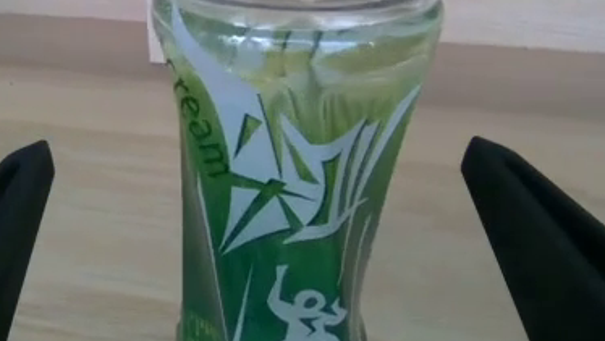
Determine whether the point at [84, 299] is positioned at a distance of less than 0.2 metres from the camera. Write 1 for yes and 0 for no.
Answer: 0
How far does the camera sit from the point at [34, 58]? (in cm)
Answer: Around 45.0 centimetres.
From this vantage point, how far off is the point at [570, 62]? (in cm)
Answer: Around 49.2 centimetres.
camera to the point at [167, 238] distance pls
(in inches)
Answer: Around 10.9 inches.
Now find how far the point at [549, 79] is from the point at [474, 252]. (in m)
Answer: Around 0.235 metres.
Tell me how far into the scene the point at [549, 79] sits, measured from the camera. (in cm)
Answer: Around 46.0 centimetres.
